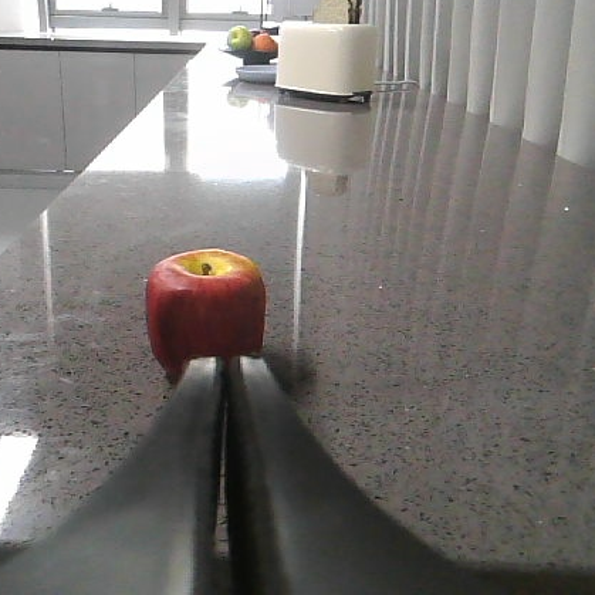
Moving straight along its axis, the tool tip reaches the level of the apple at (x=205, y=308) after 23.7 centimetres.
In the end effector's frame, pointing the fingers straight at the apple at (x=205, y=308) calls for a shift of 1.0 centimetres left and 10.5 centimetres down.
